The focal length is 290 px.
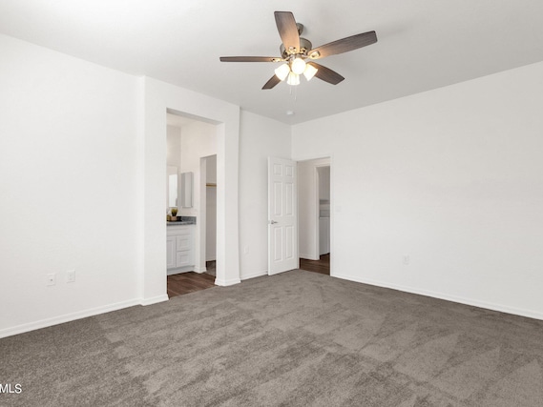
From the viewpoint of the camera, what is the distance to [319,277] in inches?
193

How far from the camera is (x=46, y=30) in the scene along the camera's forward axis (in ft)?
8.31

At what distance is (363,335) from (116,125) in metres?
3.50

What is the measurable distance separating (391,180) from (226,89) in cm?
274

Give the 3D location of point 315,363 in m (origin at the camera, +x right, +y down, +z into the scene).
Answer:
(0.33, 1.22, 2.22)

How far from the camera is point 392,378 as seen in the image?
2.06 meters

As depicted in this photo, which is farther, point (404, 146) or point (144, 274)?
point (404, 146)

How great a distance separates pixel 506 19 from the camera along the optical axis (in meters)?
2.52

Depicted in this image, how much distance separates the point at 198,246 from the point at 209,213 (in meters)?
1.20

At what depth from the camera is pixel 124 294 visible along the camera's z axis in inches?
134

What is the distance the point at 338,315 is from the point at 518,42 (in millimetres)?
3247

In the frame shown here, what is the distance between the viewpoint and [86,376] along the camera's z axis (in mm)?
1980

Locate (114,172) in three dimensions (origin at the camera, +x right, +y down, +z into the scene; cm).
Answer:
(-186, -37, 333)

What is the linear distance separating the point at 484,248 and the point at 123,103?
4698mm

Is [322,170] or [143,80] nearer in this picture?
[143,80]

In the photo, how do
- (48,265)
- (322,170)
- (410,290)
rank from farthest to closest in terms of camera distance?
(322,170)
(410,290)
(48,265)

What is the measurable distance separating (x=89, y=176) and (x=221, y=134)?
1.99 m

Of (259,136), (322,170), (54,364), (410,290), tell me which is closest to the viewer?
(54,364)

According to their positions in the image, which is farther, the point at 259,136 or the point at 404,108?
the point at 259,136

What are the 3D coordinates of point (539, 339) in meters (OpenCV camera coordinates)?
(2.43, 1.24, 2.75)

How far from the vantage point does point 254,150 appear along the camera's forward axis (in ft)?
16.4

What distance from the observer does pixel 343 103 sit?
4539 millimetres

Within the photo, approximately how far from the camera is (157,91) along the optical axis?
3.60m
